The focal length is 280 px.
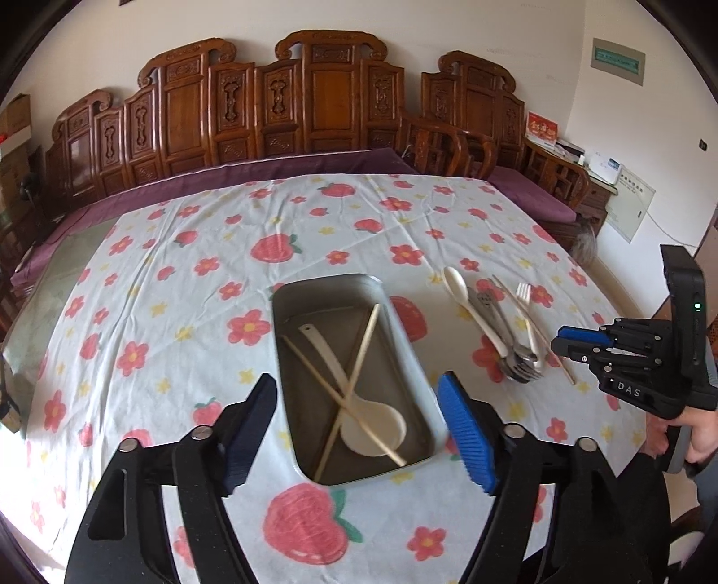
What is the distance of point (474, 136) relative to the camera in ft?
2.59

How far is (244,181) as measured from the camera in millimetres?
876

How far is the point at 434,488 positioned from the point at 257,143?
1338 millimetres

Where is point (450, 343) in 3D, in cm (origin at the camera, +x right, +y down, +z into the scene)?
(11.2, 4.6, 32.1)

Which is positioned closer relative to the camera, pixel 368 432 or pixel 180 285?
pixel 368 432

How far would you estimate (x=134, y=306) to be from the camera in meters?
0.32

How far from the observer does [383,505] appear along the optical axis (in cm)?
19.4

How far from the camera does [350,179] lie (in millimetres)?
633

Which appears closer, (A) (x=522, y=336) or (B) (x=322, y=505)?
(B) (x=322, y=505)

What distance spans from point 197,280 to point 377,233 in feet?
1.00

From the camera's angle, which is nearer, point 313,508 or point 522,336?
point 313,508

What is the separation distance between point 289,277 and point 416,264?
0.628 feet

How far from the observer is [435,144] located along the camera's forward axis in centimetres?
87.2

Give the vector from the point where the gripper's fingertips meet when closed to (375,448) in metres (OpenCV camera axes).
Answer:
(0.014, 0.083, 0.077)

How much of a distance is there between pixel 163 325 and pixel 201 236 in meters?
0.21

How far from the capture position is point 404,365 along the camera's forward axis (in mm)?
273

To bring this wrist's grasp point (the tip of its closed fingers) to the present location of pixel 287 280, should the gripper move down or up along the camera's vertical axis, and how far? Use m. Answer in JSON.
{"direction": "up", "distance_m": 0.069}

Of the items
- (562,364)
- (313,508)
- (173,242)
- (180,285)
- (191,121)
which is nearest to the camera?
(313,508)

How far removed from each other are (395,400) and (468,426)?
19.6 cm

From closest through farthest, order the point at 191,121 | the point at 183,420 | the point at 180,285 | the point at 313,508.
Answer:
1. the point at 313,508
2. the point at 183,420
3. the point at 180,285
4. the point at 191,121

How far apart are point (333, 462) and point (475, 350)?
21.0cm

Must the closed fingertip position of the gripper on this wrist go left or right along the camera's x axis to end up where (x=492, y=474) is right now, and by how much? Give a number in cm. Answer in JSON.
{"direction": "right", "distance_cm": 3.7}

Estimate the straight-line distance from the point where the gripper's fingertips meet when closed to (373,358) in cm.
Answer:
17.1

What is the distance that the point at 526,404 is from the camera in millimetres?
264

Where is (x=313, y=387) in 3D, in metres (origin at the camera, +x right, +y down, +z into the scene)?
(-0.046, 0.083, 0.271)

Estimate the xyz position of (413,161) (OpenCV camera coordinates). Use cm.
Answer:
(23.9, -62.2, 106.2)

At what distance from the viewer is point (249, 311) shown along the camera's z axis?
332 millimetres
